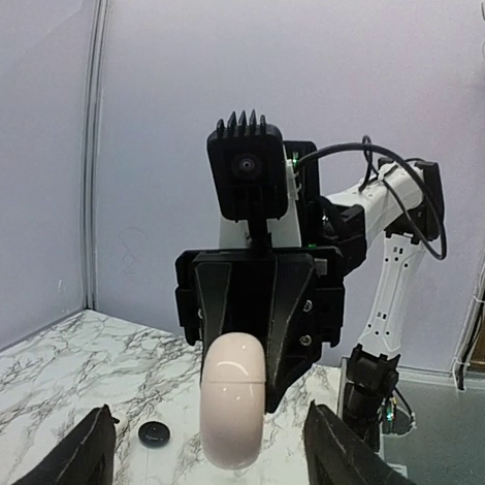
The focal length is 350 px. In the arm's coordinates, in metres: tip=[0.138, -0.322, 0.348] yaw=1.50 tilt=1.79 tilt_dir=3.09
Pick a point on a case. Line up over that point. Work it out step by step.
Case: at (233, 402)
Where the gripper would land: (209, 425)
Gap right in the picture ≈ 0.007 m
Gap up in the picture ≈ 0.004 m
Picture right, in the arm's axes = (cos(yaw), sin(yaw)) = (cos(1.50), sin(1.50)) = (0.071, 0.997)
Picture up, in the arm's axes = (-sin(yaw), cos(yaw)) = (-0.997, 0.071)
Move = gap right · picture right + gap up · picture up = 0.007 · (0.071, 0.997) + 0.004 · (-0.997, 0.071) = (-0.003, 0.007) m
Goal = tip + move = (0.138, -0.322) + (-0.003, 0.007) = (0.135, -0.315) m
Distance to move = √((-0.003)² + 0.007²) = 0.008 m
Lined up before moving (within 0.02 m)? 0.008 < 0.02, so yes
